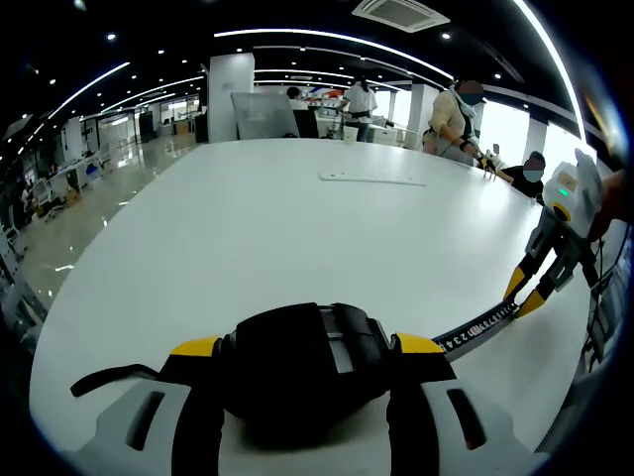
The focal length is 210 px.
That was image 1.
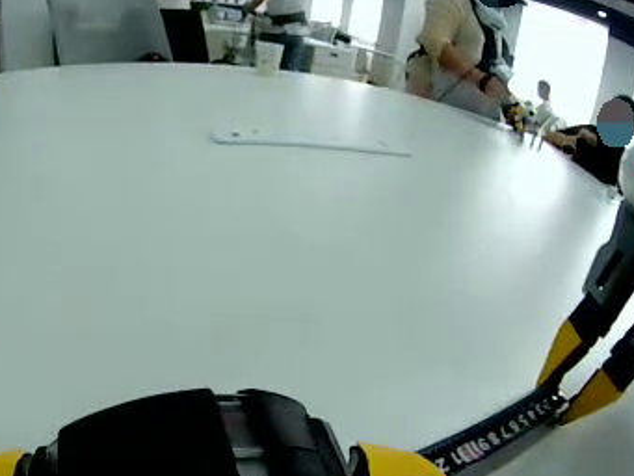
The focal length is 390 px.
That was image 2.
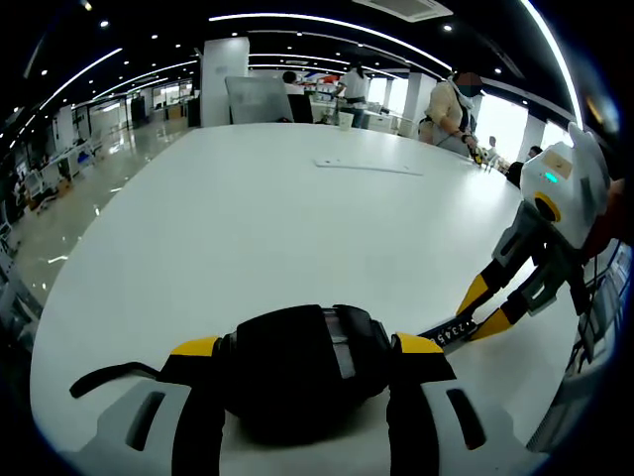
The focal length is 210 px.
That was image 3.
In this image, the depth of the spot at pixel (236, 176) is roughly 365mm.
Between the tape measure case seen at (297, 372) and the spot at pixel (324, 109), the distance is 3198mm.
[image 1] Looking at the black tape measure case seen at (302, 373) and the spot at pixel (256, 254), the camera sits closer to the black tape measure case seen at (302, 373).
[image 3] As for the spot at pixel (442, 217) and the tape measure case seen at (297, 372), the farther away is the spot at pixel (442, 217).
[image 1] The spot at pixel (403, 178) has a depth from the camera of 537mm.
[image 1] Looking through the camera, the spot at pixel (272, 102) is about 1030mm away.
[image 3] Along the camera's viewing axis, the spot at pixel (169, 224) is 241mm out.
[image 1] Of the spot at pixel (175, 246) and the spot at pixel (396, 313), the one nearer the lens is the spot at pixel (396, 313).
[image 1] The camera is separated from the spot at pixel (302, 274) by 218mm.
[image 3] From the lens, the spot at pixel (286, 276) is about 201mm away.
